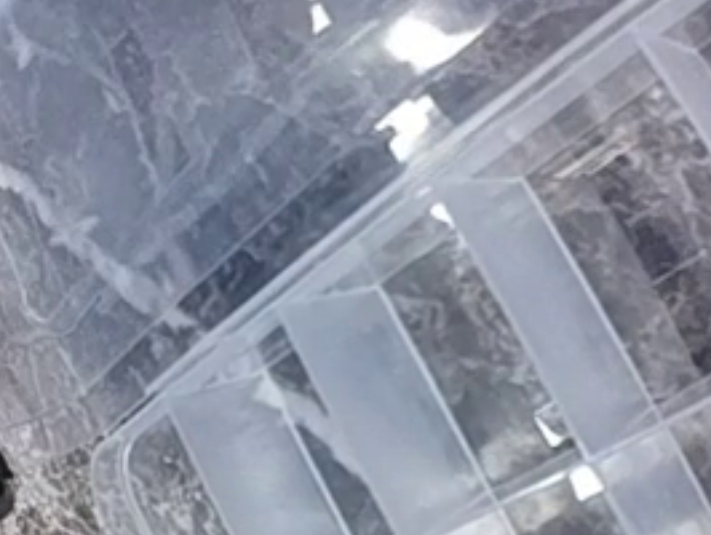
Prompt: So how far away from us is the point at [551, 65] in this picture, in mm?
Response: 102mm.

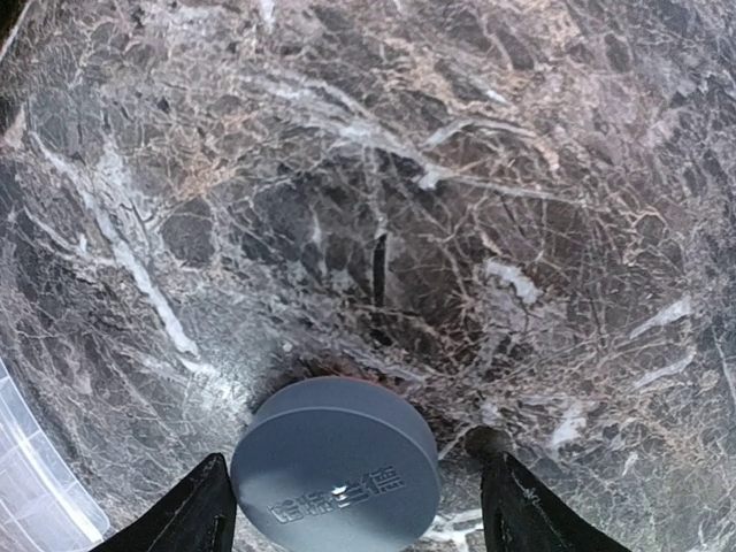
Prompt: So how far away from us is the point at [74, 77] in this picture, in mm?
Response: 90mm.

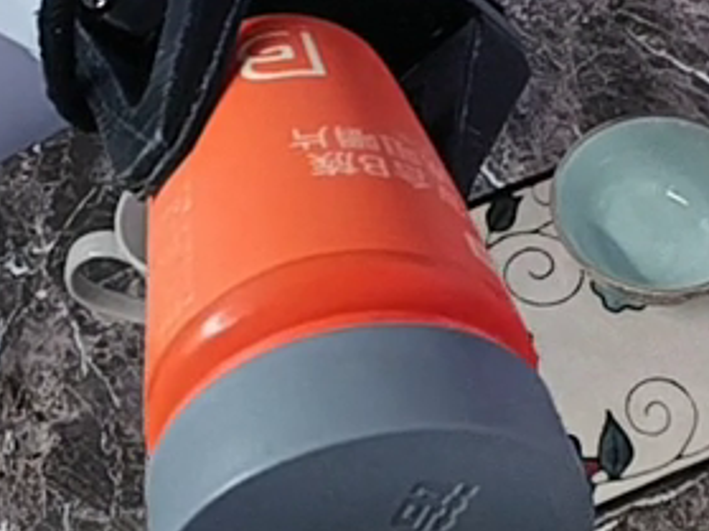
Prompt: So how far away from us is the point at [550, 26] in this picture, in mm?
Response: 640mm.

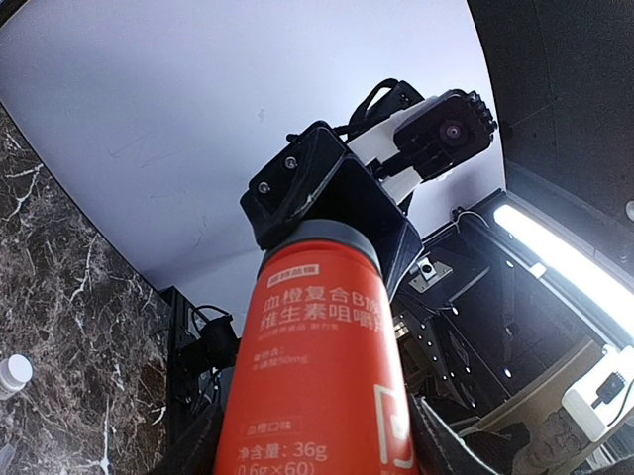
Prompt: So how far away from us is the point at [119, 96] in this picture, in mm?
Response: 538mm.

